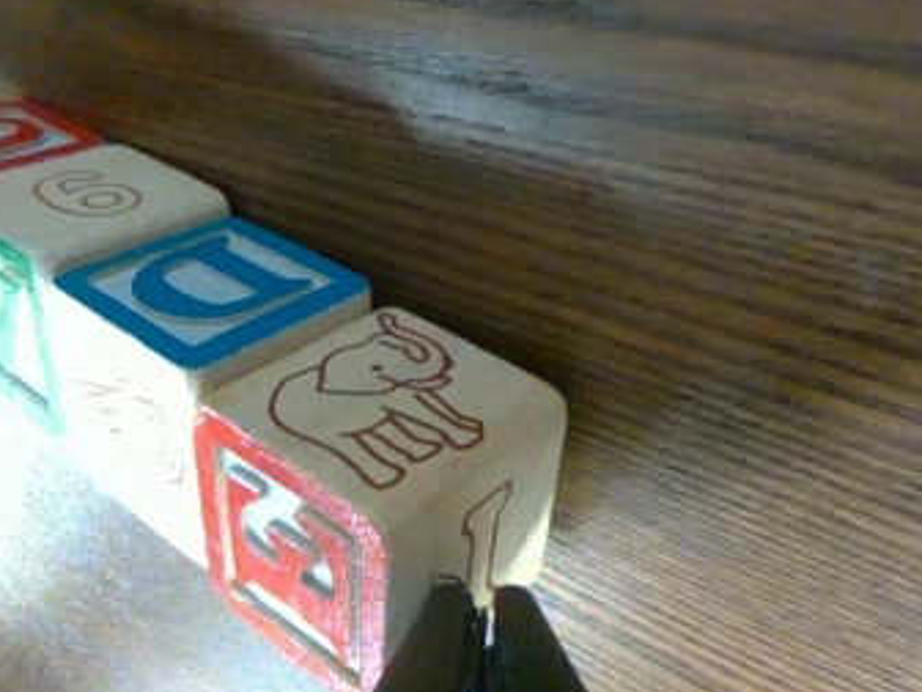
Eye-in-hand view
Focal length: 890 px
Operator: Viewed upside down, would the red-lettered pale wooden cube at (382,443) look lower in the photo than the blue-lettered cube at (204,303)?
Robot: no
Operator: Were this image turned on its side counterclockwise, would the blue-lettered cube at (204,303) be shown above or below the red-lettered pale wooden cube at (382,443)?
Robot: below
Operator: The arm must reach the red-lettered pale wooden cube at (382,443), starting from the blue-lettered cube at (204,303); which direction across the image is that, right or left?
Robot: right
